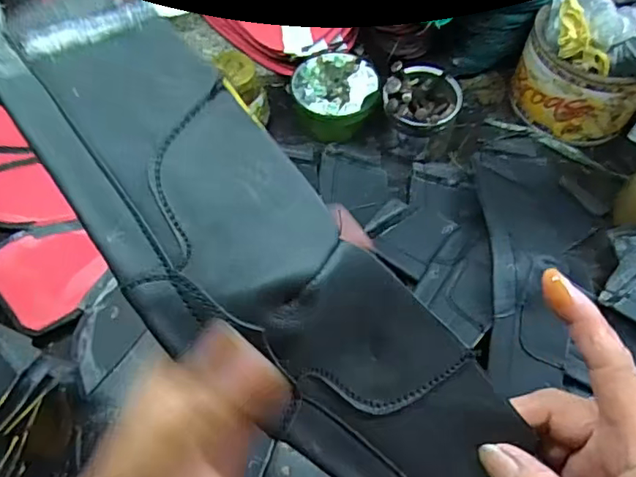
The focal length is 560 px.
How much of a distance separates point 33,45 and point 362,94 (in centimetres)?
45.0

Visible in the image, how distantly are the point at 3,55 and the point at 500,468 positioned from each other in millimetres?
284

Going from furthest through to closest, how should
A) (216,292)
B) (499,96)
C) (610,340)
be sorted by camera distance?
(499,96) → (610,340) → (216,292)

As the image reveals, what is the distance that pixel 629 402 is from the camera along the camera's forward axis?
23.3cm

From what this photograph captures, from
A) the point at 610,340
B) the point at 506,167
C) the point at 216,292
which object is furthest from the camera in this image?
the point at 506,167

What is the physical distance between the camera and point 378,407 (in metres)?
0.249

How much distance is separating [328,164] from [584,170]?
0.299m

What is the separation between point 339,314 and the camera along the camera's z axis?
23.6cm

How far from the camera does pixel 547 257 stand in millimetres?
521

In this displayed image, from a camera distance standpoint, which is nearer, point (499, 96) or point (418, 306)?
point (418, 306)

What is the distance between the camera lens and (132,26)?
0.248 metres

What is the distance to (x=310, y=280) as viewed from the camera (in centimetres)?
21.2

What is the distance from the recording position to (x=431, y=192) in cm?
64.2

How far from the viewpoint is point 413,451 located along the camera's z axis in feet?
0.838

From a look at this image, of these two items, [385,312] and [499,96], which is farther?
[499,96]

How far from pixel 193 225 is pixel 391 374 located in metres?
0.109

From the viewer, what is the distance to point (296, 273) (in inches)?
8.32

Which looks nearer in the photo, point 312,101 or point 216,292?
point 216,292

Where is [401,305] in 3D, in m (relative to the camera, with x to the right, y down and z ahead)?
(0.036, 0.029, 0.241)

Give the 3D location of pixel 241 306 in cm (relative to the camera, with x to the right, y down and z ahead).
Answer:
(-2.9, 2.6, 21.2)

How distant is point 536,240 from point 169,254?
414 mm

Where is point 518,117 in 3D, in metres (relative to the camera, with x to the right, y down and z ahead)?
(0.248, -0.150, 0.694)
